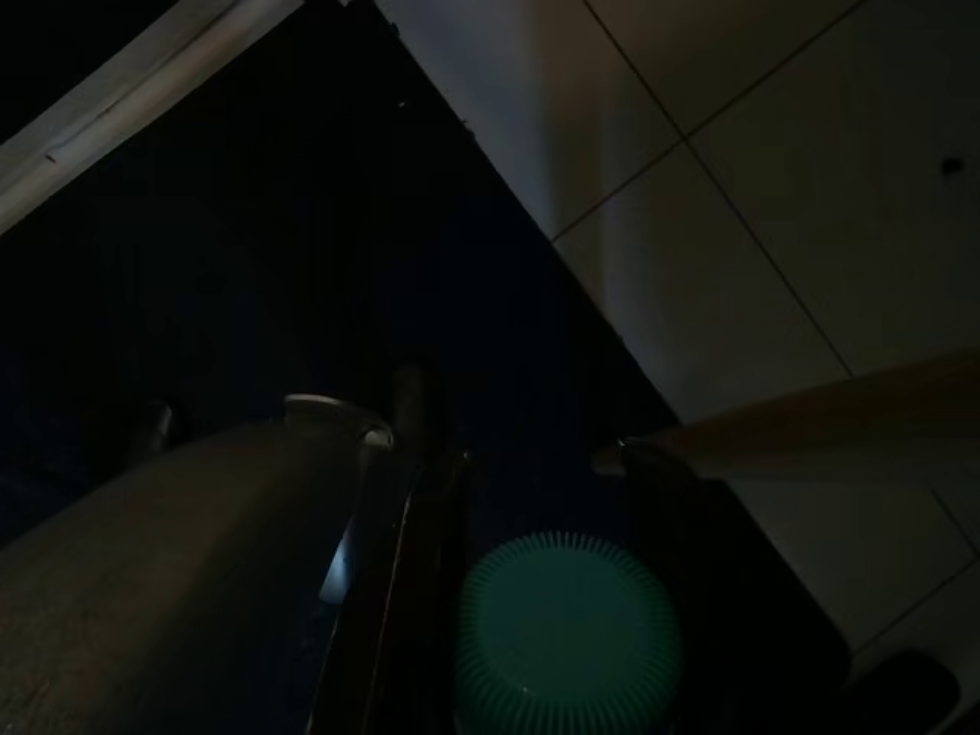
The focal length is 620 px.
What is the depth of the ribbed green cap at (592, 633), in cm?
7.3
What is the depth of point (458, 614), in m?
0.07
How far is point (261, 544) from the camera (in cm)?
14.2
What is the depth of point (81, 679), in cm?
11.3
